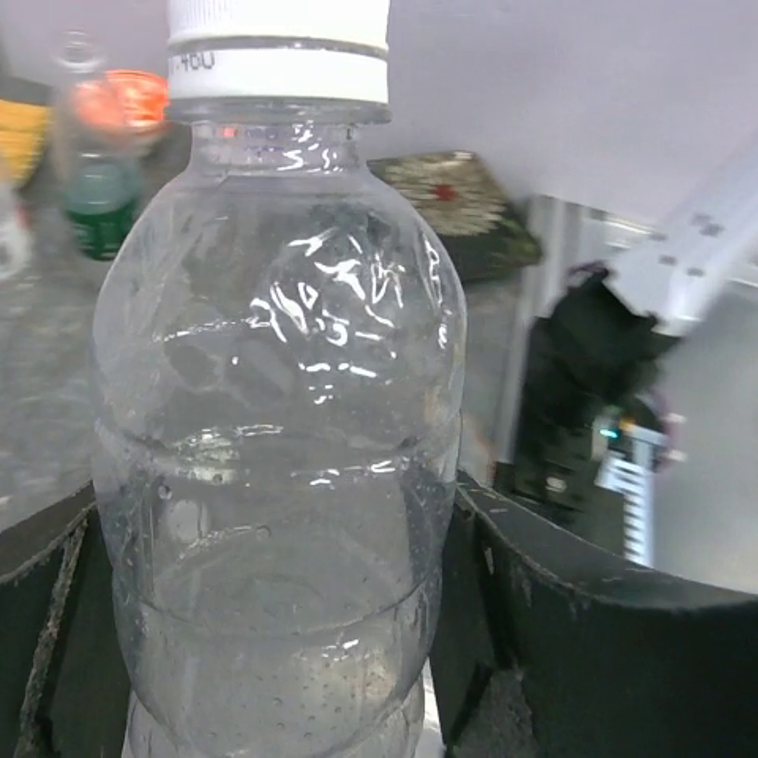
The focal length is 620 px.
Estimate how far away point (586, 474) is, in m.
0.51
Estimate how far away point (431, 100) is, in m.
0.69
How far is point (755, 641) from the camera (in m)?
0.04
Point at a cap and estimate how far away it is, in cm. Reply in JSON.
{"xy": [232, 48], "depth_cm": 7.5}
